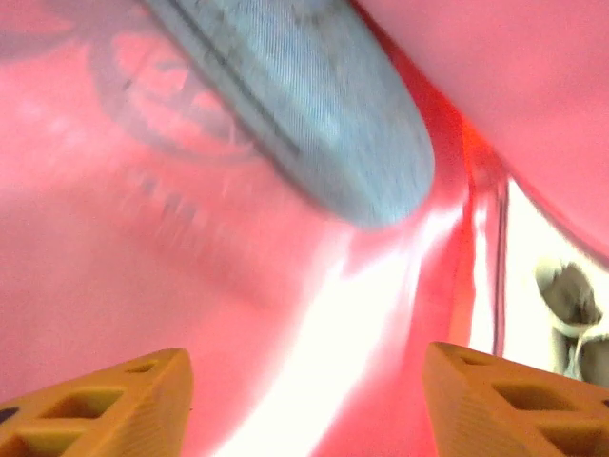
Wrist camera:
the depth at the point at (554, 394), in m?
0.068 meters.
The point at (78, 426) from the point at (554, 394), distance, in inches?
3.3 inches.
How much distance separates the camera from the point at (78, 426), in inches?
2.4 inches.
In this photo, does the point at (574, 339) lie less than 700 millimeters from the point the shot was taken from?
Yes.
